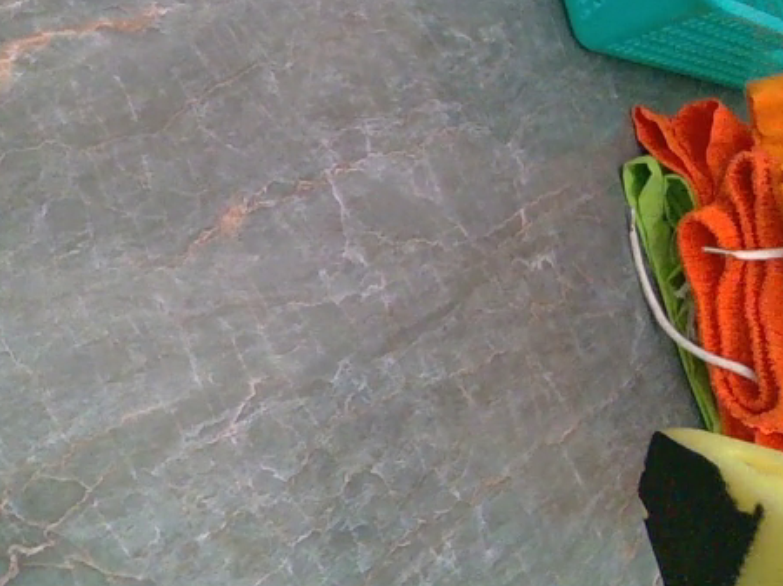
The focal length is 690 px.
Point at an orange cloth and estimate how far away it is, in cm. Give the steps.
Location: (696, 141)
Edge pixels: (663, 164), (723, 104)
Size in the image = √((723 - 663)² + (164 - 104)²) = 85 px
True size ≈ 6.1 cm
Depth = focal length × true size / size in the image = 690 × 6.1 / 85 = 49.5 cm
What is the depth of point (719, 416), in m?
0.431
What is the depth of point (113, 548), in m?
0.239
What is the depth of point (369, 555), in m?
0.290
